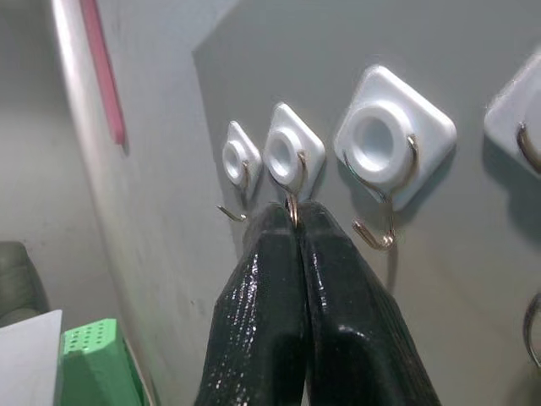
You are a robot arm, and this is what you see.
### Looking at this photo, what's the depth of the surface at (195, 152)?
311 millimetres

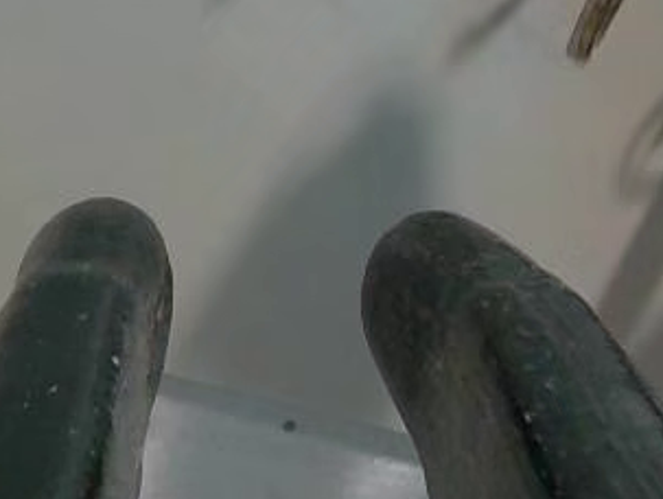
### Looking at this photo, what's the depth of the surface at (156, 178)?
237 millimetres

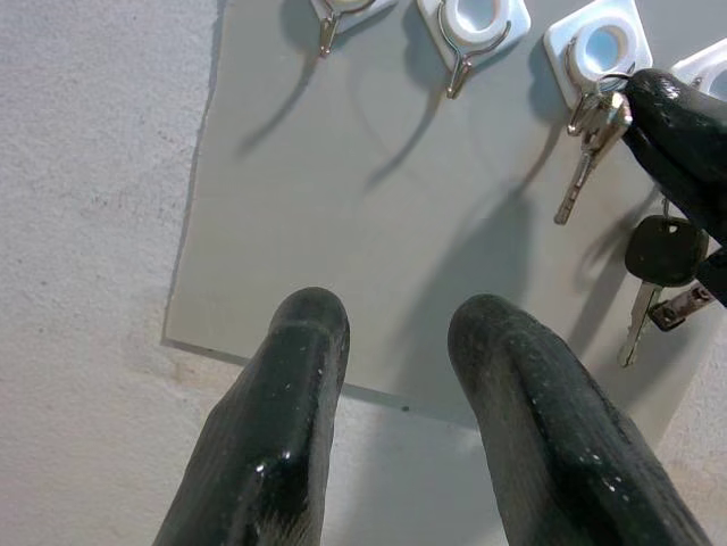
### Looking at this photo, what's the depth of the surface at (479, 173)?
231 millimetres

